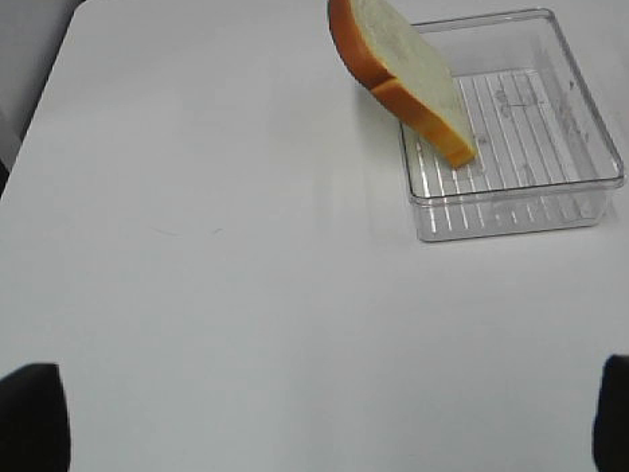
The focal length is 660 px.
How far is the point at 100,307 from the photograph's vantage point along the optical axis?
44.4cm

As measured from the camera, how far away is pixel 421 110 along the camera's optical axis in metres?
0.442

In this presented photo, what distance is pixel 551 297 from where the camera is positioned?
408mm

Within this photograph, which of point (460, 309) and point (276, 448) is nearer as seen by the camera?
point (276, 448)

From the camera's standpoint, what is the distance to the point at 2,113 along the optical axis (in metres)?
0.564

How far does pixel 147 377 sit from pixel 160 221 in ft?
0.414

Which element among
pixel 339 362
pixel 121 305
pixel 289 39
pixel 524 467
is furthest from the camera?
pixel 289 39

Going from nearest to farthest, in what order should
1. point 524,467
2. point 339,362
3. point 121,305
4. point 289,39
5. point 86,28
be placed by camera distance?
point 524,467, point 339,362, point 121,305, point 289,39, point 86,28

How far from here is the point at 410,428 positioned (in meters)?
0.365

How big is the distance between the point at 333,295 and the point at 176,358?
0.346 ft

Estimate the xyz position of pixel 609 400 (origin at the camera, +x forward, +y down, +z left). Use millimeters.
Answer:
(116, 29, -51)

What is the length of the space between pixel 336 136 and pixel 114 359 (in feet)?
0.773

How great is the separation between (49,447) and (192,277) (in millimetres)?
338

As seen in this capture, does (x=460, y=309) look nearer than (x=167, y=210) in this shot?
Yes

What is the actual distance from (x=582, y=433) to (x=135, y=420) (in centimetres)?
24.9

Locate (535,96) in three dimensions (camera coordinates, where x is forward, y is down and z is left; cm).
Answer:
(52.6, -11.1, -17.6)

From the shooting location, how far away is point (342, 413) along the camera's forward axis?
375 mm

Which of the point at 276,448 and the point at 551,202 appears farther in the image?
the point at 551,202

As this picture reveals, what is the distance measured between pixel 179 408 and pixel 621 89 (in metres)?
0.407

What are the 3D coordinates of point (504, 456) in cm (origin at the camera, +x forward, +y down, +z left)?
(35.0, 11.6, -10.0)

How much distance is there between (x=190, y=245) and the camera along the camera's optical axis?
1.538 feet

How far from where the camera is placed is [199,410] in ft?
1.271

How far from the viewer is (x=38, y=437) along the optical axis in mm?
110
